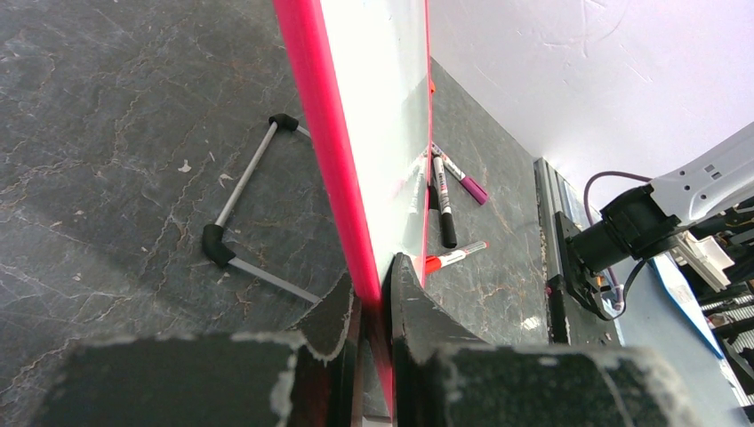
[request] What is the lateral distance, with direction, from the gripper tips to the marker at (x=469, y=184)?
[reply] 11.1 cm to the right
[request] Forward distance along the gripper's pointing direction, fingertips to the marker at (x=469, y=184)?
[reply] roughly 25.4 cm
